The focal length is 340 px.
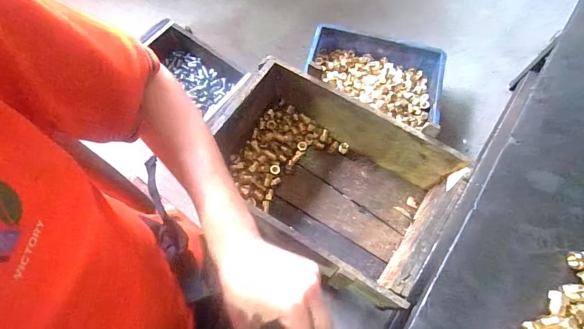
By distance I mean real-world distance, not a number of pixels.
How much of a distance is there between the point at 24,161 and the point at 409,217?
0.550 metres

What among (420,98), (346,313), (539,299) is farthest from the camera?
(420,98)

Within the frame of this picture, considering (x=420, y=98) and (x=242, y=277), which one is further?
(x=420, y=98)

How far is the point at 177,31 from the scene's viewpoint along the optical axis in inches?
41.72

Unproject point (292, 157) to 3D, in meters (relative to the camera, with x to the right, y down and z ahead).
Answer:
(0.002, -0.013, 0.629)

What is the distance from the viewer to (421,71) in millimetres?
1135

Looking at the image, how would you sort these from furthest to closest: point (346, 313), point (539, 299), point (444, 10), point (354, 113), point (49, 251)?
point (444, 10) > point (346, 313) > point (354, 113) > point (539, 299) > point (49, 251)

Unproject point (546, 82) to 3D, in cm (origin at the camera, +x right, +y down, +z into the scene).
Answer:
(35.3, -11.4, 47.5)

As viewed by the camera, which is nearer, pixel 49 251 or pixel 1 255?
pixel 1 255

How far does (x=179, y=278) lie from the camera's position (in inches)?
17.43

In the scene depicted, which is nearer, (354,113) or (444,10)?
(354,113)

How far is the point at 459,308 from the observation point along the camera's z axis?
1.182ft

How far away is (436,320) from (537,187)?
0.205 meters

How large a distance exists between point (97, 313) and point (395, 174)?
50.5 cm

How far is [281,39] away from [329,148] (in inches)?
29.00

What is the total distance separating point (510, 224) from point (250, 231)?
0.982 feet

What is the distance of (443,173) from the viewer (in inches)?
21.38

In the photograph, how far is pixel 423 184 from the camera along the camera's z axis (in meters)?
0.609

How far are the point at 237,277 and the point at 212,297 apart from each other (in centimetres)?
18.7

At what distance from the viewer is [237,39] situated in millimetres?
1266

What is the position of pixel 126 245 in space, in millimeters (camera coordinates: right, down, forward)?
(-157, 77, 328)

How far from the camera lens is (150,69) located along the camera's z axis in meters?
0.317

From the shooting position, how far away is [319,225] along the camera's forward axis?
1.950 ft
